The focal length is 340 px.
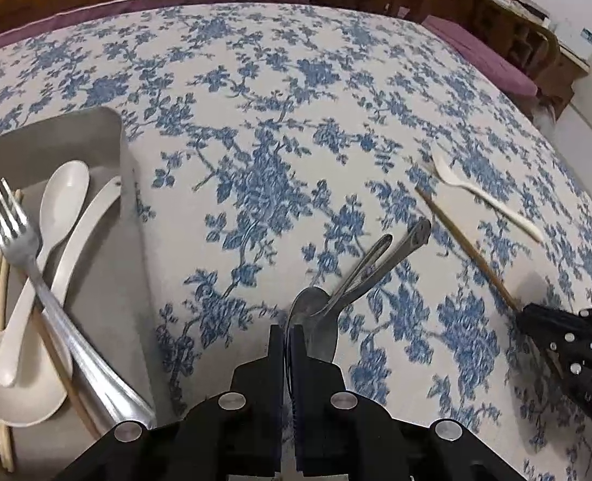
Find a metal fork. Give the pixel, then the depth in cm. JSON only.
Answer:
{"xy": [43, 284], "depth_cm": 14.1}

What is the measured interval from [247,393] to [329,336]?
0.092 m

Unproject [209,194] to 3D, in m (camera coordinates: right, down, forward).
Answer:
(-0.058, -0.032, 0.220)

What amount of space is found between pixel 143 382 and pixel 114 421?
27 mm

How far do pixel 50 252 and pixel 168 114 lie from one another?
6.22 inches

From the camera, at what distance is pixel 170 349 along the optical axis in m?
0.159

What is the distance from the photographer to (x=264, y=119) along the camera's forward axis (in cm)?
27.7

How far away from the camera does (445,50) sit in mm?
516

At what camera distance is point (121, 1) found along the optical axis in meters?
0.724

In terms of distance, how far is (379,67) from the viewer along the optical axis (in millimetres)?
388

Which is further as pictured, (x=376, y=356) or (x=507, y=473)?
(x=376, y=356)

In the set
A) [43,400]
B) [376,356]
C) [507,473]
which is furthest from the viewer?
[376,356]

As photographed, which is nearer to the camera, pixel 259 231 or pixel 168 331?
pixel 168 331

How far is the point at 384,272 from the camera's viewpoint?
0.205m

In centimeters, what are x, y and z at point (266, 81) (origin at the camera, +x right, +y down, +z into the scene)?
(-2.9, -16.4, 31.6)

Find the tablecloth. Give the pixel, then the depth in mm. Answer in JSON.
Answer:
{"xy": [265, 111], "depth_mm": 284}

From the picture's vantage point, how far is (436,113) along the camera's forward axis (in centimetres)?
34.8

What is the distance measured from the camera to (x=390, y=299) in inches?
7.87

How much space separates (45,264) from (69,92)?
0.736 feet
